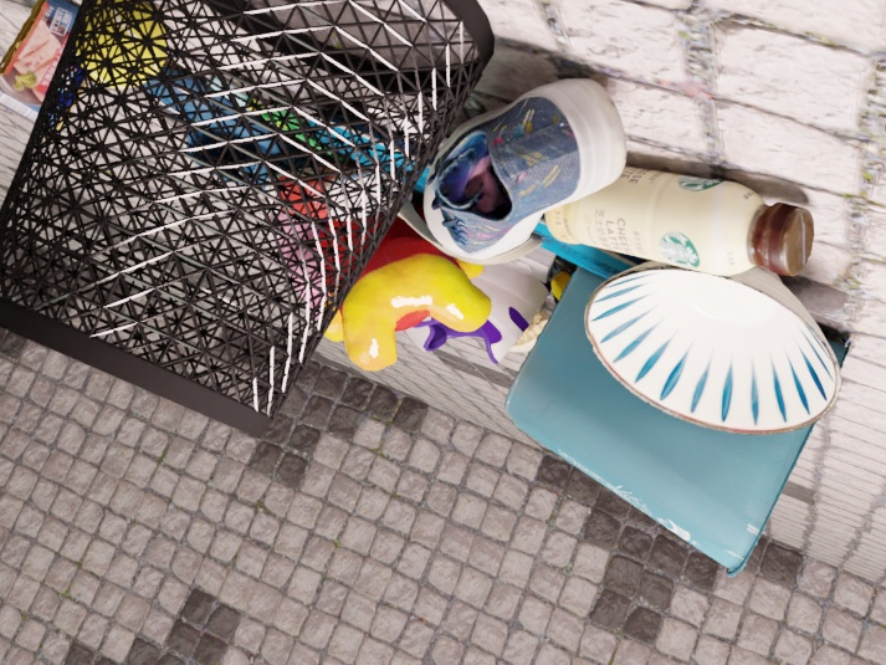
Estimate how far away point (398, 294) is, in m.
0.922
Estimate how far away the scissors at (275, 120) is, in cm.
91.2
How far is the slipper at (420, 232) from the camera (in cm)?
86.5
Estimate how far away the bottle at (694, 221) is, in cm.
69.0
